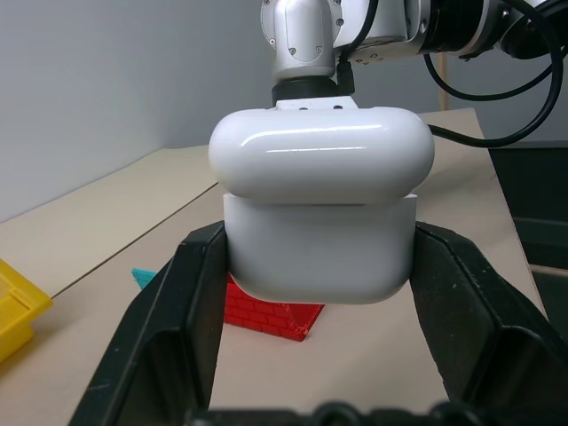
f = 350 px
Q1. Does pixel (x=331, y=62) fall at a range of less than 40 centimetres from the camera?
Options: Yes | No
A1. Yes

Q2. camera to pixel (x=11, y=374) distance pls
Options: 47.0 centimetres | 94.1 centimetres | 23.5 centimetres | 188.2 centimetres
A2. 23.5 centimetres

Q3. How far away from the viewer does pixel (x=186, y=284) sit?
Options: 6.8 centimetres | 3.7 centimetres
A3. 6.8 centimetres

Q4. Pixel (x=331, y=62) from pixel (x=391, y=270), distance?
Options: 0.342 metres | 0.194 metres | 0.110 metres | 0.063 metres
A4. 0.194 metres

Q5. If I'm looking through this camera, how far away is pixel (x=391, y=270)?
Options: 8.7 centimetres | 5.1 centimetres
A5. 8.7 centimetres

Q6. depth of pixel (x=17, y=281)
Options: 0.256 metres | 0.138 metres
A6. 0.256 metres

